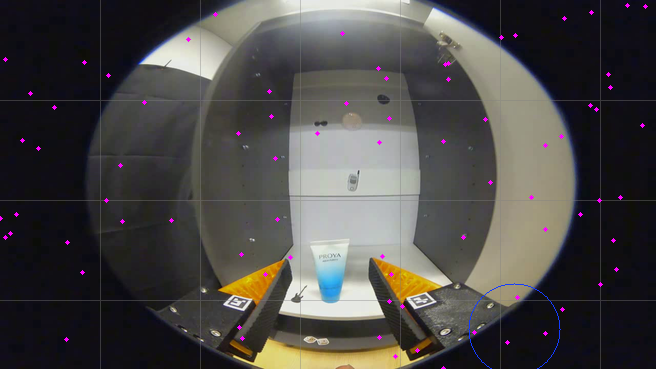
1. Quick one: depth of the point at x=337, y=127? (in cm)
53.2 cm
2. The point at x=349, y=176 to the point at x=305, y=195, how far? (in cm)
16.7 cm
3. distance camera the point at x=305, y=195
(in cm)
55.9 cm
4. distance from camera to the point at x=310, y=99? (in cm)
52.7 cm
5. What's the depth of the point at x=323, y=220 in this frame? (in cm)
56.2 cm
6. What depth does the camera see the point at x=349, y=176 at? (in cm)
54.4 cm
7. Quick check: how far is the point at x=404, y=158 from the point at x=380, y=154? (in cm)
8.6 cm
